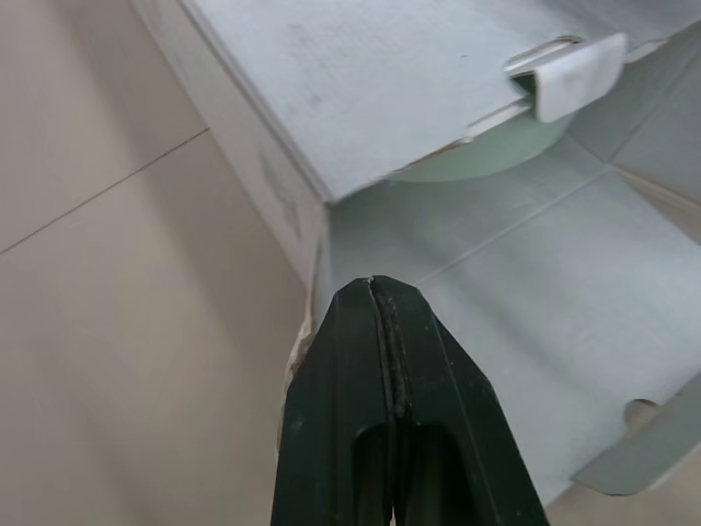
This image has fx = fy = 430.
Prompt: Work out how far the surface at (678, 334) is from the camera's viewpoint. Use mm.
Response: 174 millimeters, roughly.

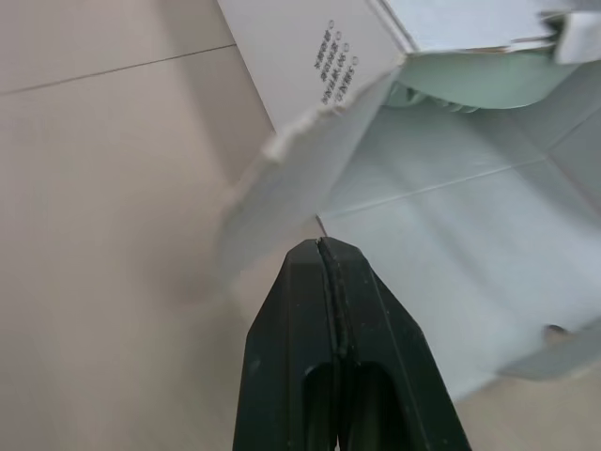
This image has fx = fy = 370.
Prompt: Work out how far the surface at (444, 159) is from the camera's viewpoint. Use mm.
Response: 207 millimeters, roughly.

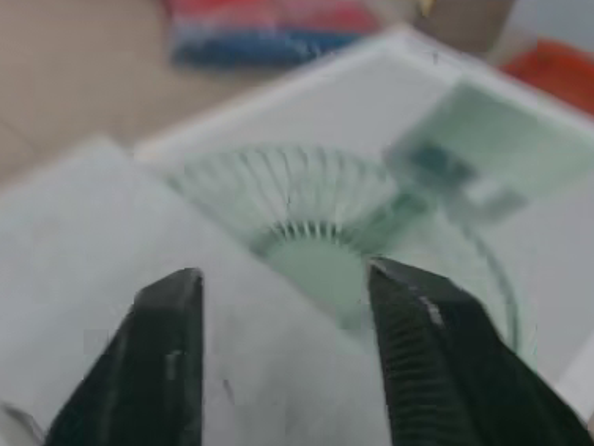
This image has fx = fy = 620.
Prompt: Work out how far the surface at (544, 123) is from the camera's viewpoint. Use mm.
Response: 257 millimeters, roughly.

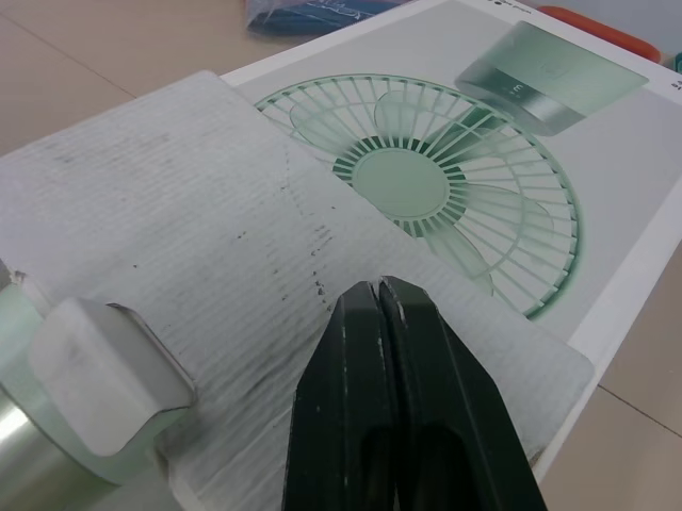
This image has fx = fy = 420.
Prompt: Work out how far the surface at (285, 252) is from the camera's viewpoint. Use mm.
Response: 113 millimeters, roughly.

